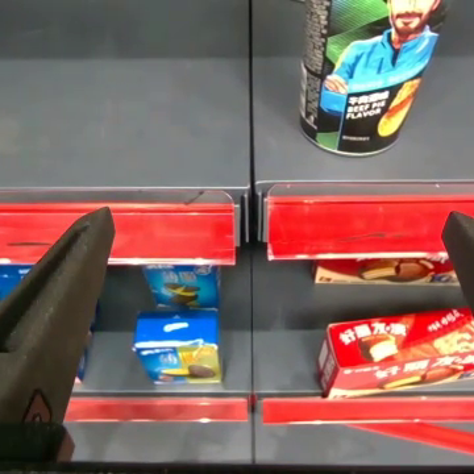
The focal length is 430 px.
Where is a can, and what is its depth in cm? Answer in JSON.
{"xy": [371, 37], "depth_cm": 22.0}
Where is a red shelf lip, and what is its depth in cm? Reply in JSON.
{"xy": [178, 232], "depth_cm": 26.2}
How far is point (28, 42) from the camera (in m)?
0.351
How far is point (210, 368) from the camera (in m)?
0.520
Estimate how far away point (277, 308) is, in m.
0.639
